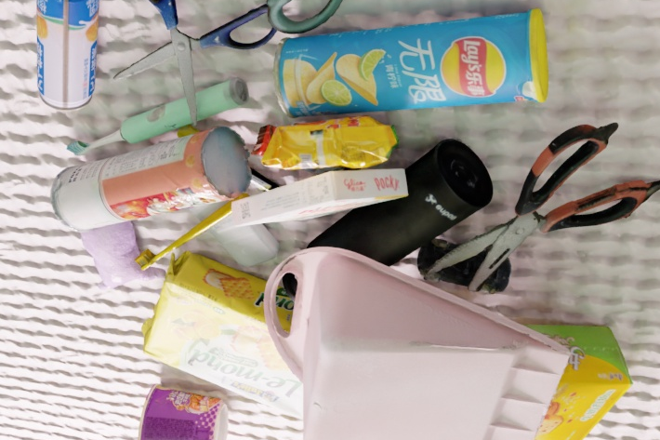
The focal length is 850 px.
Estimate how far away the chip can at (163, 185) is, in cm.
83.4
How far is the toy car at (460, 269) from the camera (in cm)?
83.3
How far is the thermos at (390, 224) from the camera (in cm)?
82.1
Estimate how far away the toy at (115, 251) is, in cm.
96.2
